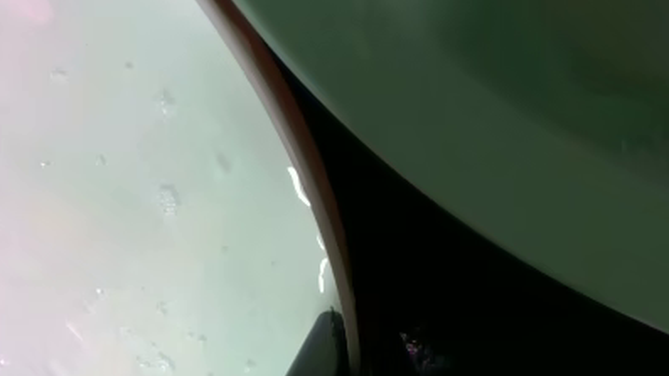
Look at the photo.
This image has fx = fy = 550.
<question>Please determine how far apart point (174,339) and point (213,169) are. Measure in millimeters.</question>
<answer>46 mm</answer>
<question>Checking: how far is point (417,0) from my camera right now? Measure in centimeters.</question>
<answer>7.6 cm</answer>
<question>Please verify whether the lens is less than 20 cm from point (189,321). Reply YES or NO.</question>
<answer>YES</answer>
